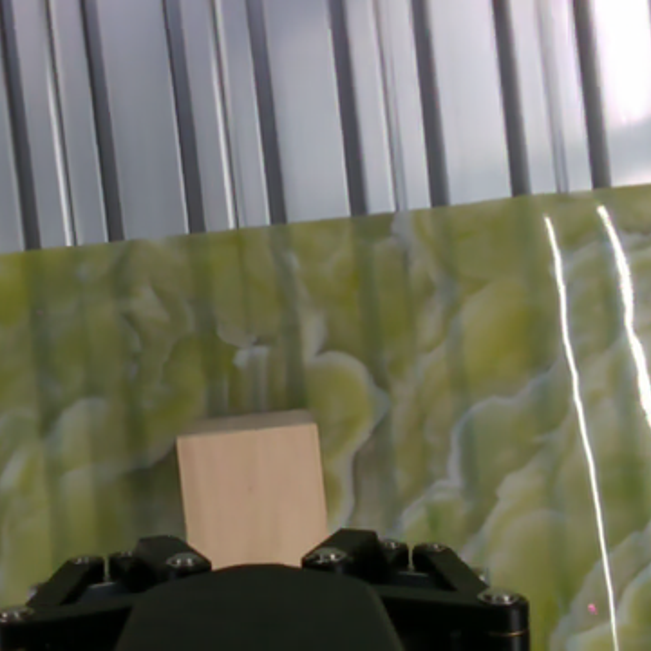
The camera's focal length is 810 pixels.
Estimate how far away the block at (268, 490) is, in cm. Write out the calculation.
True size ≈ 5.8 cm
Edges: (184, 499), (322, 485)
Apparent size = √((322 - 184)² + (499 - 485)²) = 139 px
Depth = focal length × true size / apparent size = 810 × 5.8 / 139 = 33.8 cm
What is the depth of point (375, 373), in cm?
39.8
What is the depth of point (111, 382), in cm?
39.5
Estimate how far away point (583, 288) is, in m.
0.40
